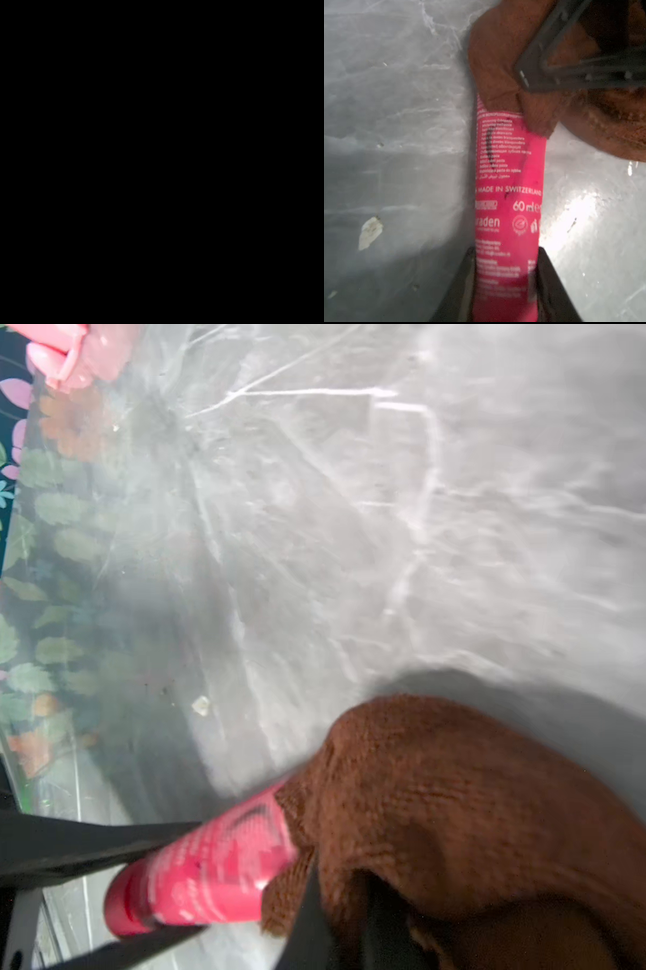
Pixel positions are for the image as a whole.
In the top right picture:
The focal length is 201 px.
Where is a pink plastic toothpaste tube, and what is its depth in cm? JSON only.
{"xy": [508, 200], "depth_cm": 8.9}
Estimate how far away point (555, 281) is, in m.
0.07
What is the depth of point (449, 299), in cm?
6.6
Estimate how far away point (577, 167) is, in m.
0.12
